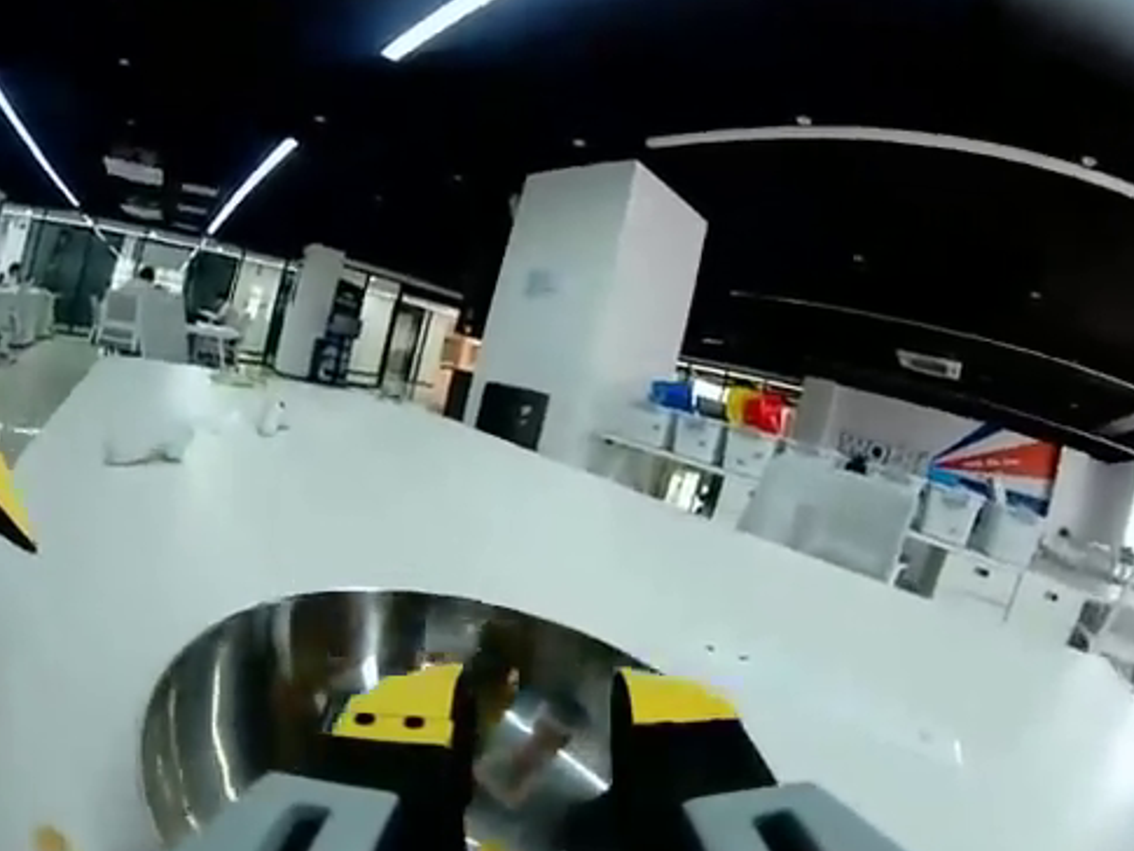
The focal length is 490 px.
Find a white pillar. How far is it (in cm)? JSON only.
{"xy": [595, 291], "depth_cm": 292.8}
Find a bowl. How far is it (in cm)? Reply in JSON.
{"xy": [256, 688], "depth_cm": 14.3}
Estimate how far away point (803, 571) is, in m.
0.765
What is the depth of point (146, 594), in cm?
25.1
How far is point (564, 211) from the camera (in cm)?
318.5
